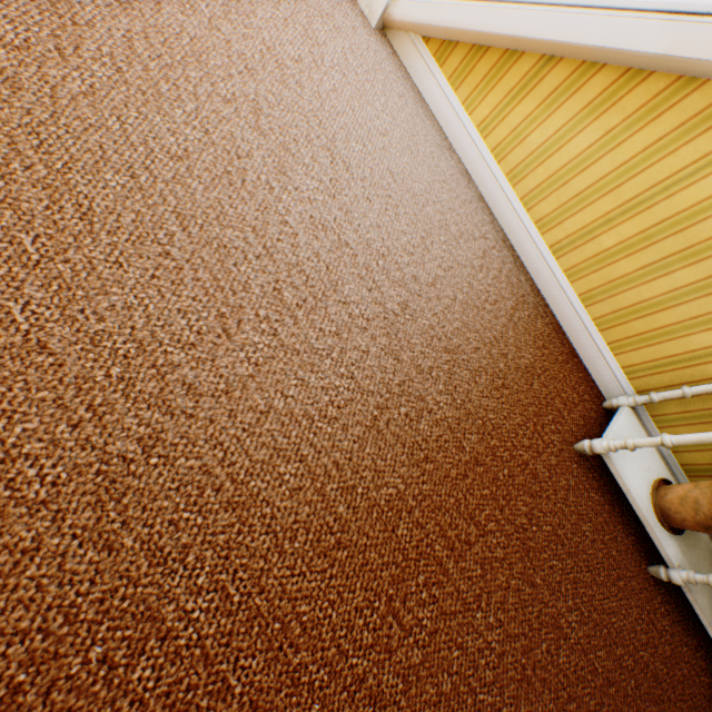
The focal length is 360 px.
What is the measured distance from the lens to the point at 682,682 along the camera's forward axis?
175cm

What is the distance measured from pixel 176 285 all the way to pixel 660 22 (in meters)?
2.05

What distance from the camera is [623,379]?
205 cm

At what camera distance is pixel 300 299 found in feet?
4.44

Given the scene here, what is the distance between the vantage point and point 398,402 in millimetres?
1431

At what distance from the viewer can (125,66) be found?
4.23 feet

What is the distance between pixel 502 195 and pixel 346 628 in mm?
2231

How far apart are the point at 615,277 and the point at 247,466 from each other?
202 centimetres

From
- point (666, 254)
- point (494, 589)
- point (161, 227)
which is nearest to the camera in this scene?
point (161, 227)

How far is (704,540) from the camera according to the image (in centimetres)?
199

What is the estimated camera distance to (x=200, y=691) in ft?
2.90

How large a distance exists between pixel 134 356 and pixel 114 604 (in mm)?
624

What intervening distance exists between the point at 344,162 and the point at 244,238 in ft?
2.31

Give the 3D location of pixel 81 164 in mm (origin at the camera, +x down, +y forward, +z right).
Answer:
(-602, 1117, -861)

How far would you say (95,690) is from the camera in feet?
2.62

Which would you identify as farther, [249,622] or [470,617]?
[470,617]

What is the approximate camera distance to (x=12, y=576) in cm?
79

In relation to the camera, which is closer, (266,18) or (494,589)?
(494,589)

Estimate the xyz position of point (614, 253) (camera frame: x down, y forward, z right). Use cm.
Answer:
(-53, 183, 133)

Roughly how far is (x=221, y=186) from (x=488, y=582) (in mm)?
1827

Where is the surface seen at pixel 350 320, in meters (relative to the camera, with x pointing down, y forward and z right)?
(-0.14, 1.44, -0.02)

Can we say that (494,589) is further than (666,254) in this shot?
No

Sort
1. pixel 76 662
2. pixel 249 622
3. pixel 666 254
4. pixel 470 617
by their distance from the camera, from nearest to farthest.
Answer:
pixel 76 662, pixel 249 622, pixel 470 617, pixel 666 254
